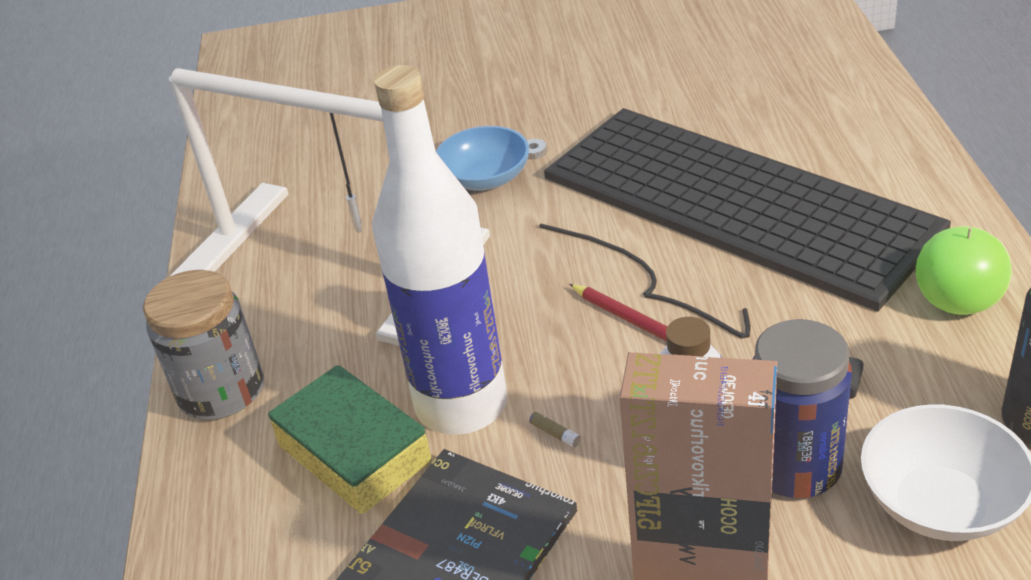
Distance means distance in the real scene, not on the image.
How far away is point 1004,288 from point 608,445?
34.0cm

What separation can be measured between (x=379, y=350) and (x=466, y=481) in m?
0.181

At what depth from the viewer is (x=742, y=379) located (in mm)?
691

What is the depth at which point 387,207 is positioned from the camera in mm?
843

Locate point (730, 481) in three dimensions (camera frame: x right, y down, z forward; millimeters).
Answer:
(126, 113, 720)

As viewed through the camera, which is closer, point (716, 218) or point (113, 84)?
point (716, 218)

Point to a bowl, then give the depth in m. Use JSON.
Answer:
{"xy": [947, 471], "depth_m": 0.876}

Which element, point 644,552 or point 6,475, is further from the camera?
point 6,475

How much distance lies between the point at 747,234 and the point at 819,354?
283 mm

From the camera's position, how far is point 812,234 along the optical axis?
107.8cm

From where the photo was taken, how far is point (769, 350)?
823 mm

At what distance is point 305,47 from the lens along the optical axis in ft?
4.823

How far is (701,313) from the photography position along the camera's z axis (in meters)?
1.030

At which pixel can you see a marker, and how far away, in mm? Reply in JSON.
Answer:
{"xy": [622, 311], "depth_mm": 1034}

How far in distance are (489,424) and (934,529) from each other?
0.343 m

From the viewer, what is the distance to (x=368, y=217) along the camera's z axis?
1.193 metres

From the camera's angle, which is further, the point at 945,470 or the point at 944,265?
the point at 944,265

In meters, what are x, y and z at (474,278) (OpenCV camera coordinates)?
(-0.030, -0.008, 0.877)

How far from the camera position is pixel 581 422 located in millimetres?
957
